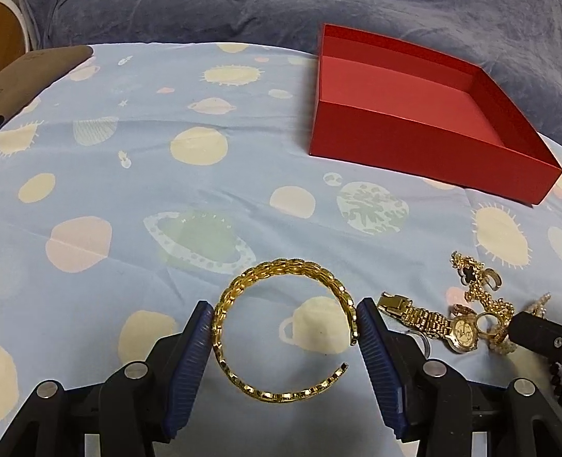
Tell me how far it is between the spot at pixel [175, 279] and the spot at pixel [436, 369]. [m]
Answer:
0.136
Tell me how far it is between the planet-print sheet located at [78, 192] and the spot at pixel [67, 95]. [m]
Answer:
0.177
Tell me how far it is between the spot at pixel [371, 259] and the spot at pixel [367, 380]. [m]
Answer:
0.074
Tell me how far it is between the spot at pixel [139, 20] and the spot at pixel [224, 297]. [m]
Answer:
0.922
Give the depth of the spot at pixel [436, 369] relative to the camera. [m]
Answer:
0.072
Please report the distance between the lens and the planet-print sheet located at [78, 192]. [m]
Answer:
0.195
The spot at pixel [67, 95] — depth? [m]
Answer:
0.278
